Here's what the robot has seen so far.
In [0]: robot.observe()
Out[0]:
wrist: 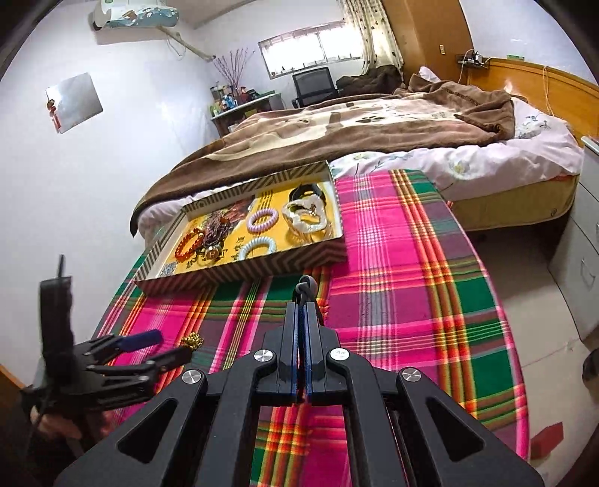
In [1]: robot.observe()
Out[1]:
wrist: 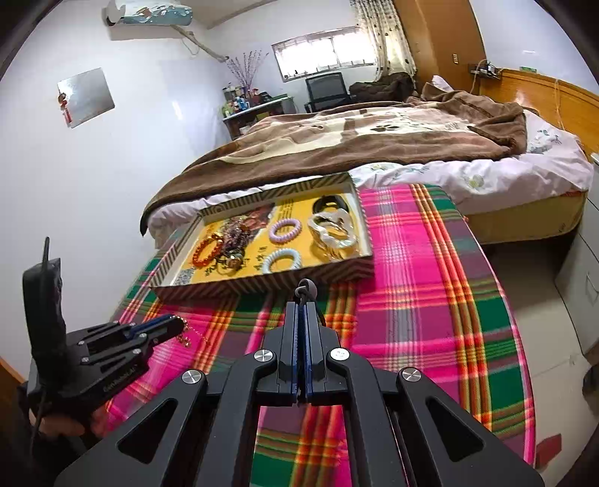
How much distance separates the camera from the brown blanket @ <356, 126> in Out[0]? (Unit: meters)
Approximately 0.801 metres.
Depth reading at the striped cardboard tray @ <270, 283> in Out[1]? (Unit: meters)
Somewhere near 0.262 metres.
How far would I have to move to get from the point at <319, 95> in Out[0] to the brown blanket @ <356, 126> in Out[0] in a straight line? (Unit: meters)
Around 1.838 metres.
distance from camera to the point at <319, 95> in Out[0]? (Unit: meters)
It's 2.146 metres away.
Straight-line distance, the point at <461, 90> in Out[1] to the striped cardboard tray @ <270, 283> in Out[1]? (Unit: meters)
Approximately 1.901 metres.
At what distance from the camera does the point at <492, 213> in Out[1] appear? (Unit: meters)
About 0.467 metres.
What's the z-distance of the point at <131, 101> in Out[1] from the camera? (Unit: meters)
Somewhere near 1.090 metres.
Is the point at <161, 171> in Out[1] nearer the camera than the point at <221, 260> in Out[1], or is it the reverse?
The nearer one is the point at <221, 260> in Out[1].
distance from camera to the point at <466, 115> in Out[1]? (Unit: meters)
It's about 0.886 metres away.
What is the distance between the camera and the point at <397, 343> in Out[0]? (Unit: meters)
I'd say 0.165 metres.
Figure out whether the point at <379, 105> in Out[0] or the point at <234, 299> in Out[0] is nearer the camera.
The point at <234, 299> in Out[0].
